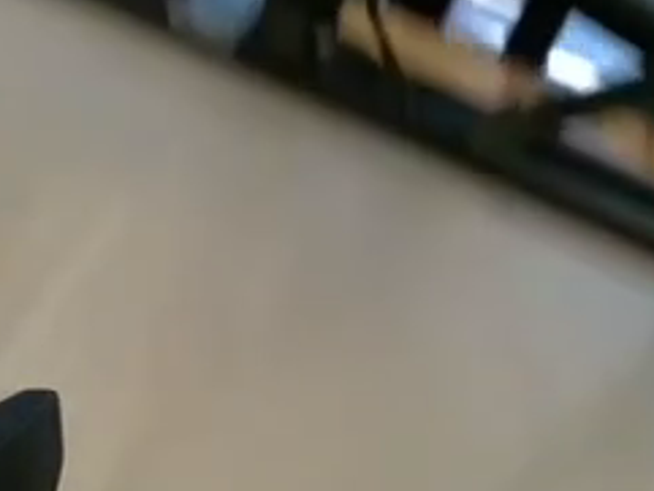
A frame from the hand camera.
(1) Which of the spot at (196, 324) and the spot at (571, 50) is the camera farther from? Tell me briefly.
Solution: It's the spot at (571, 50).
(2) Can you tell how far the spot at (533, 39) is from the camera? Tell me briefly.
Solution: Close to 0.858 m.
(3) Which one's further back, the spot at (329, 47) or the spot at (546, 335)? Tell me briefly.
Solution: The farther one is the spot at (329, 47).
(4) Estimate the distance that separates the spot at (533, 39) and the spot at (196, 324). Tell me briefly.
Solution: About 0.538 m, straight-line.
